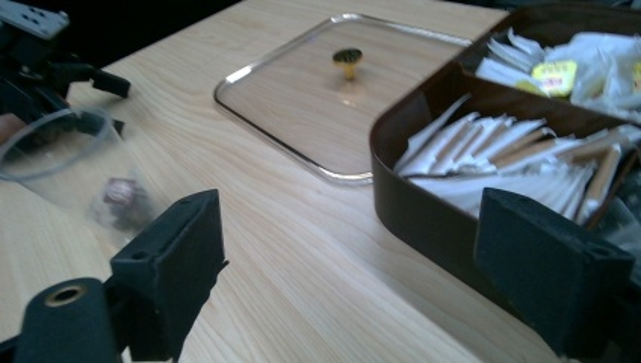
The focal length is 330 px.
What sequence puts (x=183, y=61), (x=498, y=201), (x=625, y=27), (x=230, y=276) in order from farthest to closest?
1. (x=183, y=61)
2. (x=625, y=27)
3. (x=230, y=276)
4. (x=498, y=201)

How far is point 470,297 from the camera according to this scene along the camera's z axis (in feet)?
0.630

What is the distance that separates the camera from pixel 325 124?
322mm

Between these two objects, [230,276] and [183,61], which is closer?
[230,276]

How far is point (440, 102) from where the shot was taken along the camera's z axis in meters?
0.248

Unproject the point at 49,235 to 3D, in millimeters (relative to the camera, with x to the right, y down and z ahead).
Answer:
(-234, 47, 282)

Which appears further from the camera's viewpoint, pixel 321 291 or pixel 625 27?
pixel 625 27

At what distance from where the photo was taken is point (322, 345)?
18.8cm

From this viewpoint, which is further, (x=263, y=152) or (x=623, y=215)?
(x=263, y=152)

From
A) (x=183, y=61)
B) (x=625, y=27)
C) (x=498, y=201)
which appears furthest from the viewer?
(x=183, y=61)

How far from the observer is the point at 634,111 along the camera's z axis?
21.0 cm

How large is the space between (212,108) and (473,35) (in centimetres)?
32.3

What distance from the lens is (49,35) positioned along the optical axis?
0.987 ft

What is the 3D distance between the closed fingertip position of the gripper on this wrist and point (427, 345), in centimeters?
11.8

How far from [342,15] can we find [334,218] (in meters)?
0.365

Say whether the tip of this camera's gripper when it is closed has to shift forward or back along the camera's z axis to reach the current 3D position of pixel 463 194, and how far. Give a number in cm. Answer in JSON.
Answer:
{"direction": "forward", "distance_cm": 6.9}

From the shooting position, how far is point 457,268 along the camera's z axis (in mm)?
194

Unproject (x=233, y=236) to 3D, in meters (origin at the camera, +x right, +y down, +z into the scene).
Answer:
(-0.066, 0.042, 0.249)

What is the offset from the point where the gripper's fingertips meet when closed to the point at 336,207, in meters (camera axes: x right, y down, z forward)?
(0.004, 0.014, 0.139)

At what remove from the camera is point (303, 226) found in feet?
0.807

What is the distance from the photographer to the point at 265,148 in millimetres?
312

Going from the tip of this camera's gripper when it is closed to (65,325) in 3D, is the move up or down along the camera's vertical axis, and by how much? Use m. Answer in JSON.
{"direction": "down", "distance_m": 0.016}

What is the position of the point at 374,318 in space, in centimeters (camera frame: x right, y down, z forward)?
(3.2, 8.1, 19.3)

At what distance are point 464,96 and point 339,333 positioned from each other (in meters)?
0.196

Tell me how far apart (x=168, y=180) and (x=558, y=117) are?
0.315 metres

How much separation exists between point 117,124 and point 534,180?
38.1cm

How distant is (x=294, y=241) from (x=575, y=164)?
177 mm
